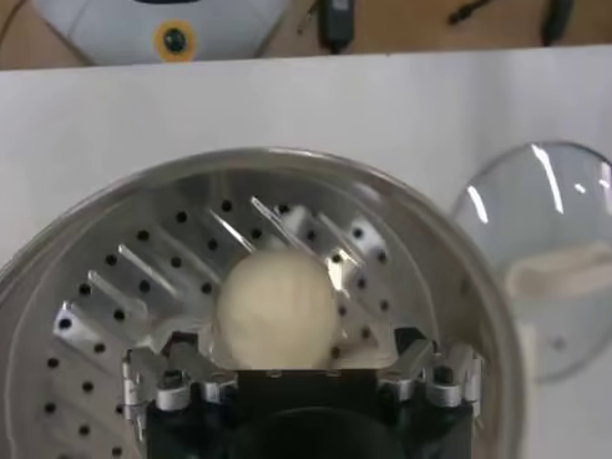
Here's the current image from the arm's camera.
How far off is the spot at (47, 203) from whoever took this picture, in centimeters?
About 34.9 cm
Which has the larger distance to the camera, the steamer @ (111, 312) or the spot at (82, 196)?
The spot at (82, 196)
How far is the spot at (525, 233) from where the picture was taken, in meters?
About 0.500 m
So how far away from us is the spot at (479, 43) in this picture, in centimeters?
About 135.9 cm
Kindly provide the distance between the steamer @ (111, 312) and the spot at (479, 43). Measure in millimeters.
About 1457 mm
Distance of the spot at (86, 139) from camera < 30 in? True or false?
True
